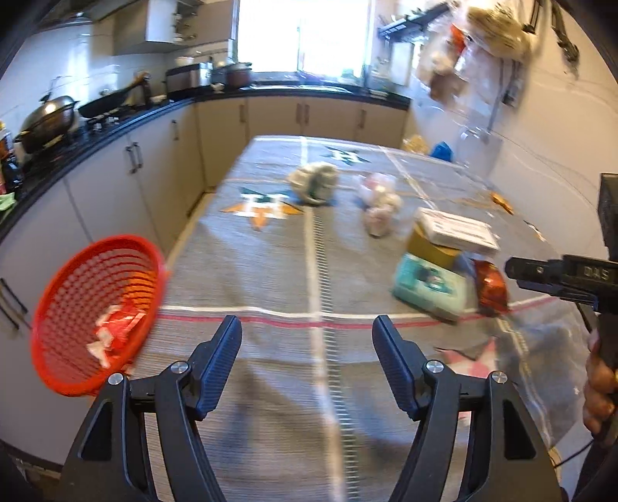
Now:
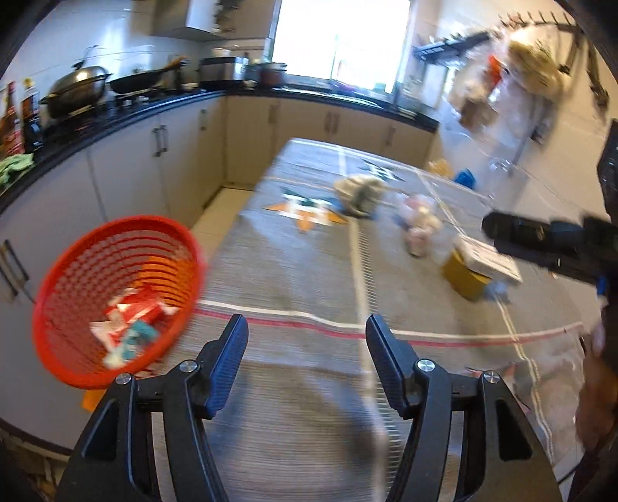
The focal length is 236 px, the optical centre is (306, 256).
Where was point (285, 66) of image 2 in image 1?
[250, 65]
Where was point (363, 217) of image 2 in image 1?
[319, 204]
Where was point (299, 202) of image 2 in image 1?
[256, 199]
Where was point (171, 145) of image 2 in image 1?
[146, 160]
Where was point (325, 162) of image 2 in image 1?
[287, 155]
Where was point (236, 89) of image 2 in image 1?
[204, 95]
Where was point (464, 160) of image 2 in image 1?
[439, 133]
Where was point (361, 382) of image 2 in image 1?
[311, 370]
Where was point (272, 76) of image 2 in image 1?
[239, 76]
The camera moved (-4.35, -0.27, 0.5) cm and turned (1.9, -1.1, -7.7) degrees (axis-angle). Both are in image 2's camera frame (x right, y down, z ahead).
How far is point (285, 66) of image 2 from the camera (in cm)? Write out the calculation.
Same point in image 1: (250, 65)
Lens distortion: too large to triangulate
Depth ≈ 138.1 cm
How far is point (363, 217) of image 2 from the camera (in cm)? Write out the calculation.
Same point in image 1: (319, 204)
Lens distortion: small
With the camera's turn undone = (319, 204) rotated by (-1.9, 1.1, 7.7) degrees = (330, 215)
Shift in x = 330 - 363 = -33 px
Pixels from centre = 330 - 306 = 24 px
Depth = (focal length × move right - pixels from centre × move ahead) / shift = (236 × (-4.35) - 24 × 0.5) / (-33) = (-1026.6 - 12) / (-33) = -1038.6 / (-33) = 31.5 cm
